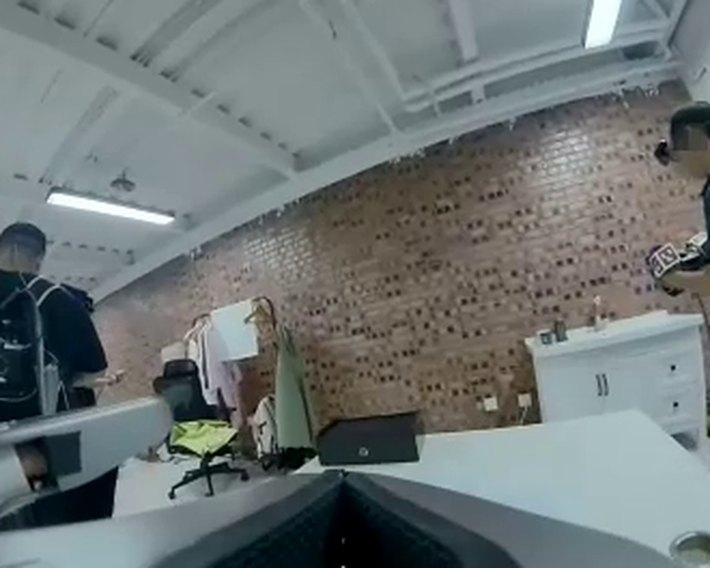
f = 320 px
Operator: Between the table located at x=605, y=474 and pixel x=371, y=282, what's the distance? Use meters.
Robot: 2.28
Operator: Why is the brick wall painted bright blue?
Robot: The brick wall isn't blue; it is reddish-brown with darker bricks scattered through it.
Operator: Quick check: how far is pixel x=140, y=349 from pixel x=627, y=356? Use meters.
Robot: 5.27
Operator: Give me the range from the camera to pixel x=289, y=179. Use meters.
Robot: 3.07
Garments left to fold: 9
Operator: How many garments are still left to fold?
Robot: There are 9 garments left to fold.
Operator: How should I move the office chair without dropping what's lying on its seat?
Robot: Roll it slowly on its wheels, or take the cloth off the seat first.
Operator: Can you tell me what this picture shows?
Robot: It shows a room with a brick wall and white ceiling, where two people stand on either side of a white table, with a clothes rack, an office chair and a white cabinet behind it.
